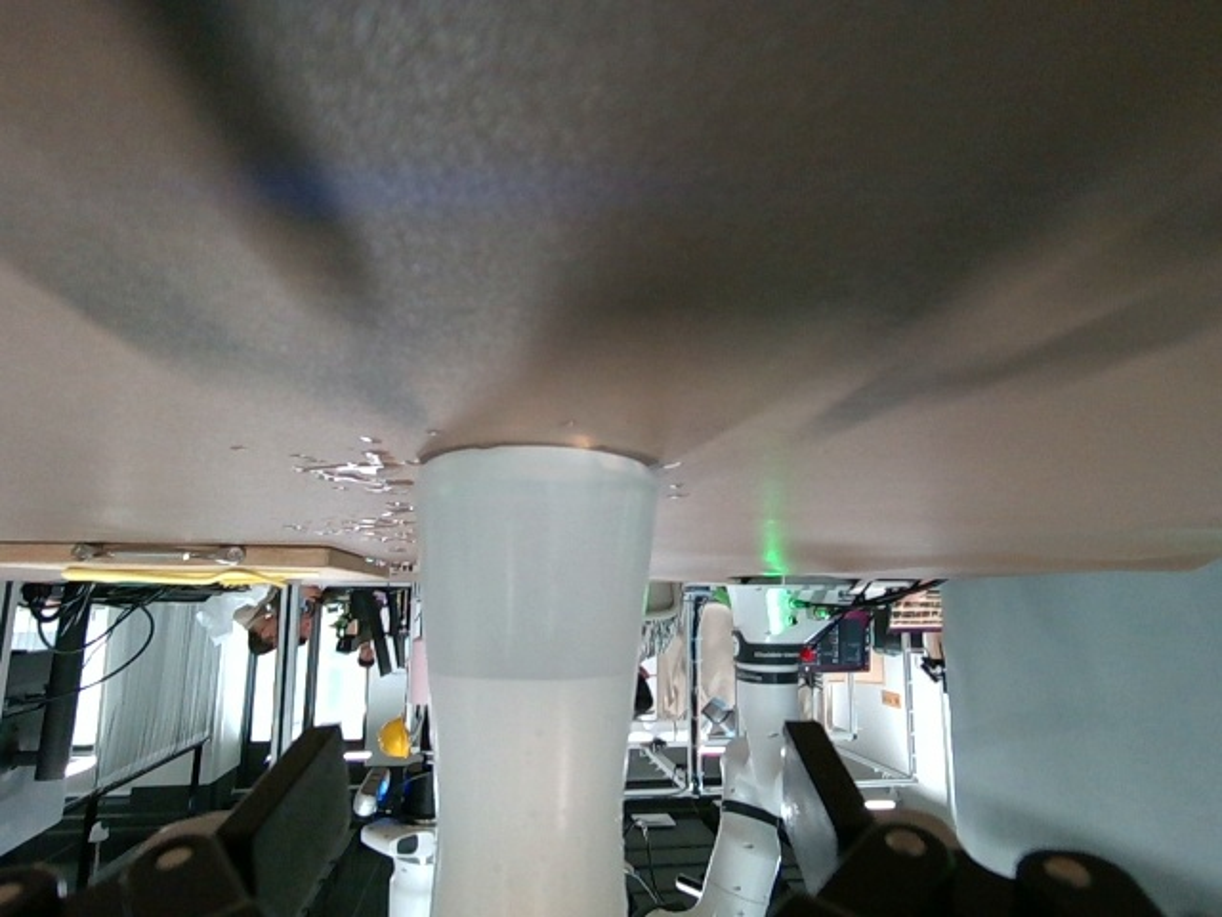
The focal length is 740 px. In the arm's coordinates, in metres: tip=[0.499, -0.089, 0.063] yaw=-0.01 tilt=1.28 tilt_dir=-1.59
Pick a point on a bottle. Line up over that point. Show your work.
Bottle: pixel (537, 629)
Spot straight below the gripper: (575, 433)
Error right in the picture ≈ -0.009 m
Error up in the picture ≈ -0.020 m
Picture right, in the arm's axes = (cos(yaw), sin(yaw)) = (cos(-0.01), sin(-0.01)) = (1.000, -0.010)
Picture up, in the arm's axes = (-sin(yaw), cos(yaw)) = (0.010, 1.000)
Move = error right × picture right + error up × picture up = -0.009 × (1.000, -0.010) + (-0.020) × (0.010, 1.000) = (-0.009, -0.020) m
Goal = tip + move = (0.499, -0.089) + (-0.009, -0.020) = (0.490, -0.109) m
Distance to move = √((-0.009)² + (-0.020)²) = 0.022 m
Lined up already (within 0.02 m)? 0.022 ≥ 0.02, so no
